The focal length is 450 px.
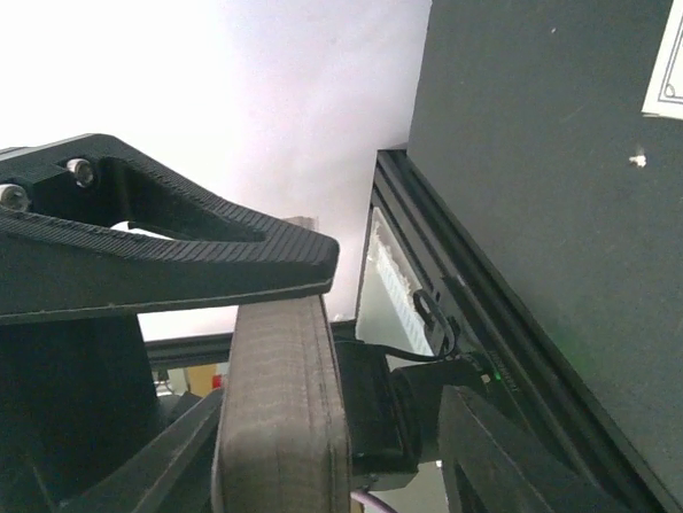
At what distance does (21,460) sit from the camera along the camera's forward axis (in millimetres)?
99

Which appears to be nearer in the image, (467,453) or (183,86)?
(467,453)

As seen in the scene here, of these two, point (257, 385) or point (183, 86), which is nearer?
point (257, 385)

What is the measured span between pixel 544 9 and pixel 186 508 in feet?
0.909

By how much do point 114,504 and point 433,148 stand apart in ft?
1.228

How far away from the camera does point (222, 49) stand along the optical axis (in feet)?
1.394

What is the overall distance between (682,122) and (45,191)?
0.212 metres

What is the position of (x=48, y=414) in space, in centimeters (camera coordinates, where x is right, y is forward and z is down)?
(-7.0, 10.5, 3.8)

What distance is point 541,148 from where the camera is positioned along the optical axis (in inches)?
9.97

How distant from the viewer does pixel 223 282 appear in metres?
0.081

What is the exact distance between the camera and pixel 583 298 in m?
0.230

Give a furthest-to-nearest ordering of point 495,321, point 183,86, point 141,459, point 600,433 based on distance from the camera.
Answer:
point 183,86
point 495,321
point 600,433
point 141,459

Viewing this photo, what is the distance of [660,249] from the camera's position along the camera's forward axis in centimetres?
18.5

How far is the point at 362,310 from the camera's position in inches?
25.51

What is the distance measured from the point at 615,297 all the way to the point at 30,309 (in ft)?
0.740

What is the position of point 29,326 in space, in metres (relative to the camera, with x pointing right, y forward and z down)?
(-0.070, 0.098, 0.016)

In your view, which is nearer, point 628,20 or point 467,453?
point 467,453

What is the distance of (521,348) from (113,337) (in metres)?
0.244

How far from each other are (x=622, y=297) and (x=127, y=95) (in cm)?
44.4

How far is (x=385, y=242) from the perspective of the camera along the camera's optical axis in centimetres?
52.4

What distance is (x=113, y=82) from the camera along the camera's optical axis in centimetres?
42.2

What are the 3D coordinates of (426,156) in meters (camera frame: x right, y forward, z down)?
(0.076, 0.404, -0.089)

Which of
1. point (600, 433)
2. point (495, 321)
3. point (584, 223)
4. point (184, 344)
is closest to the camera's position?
point (584, 223)
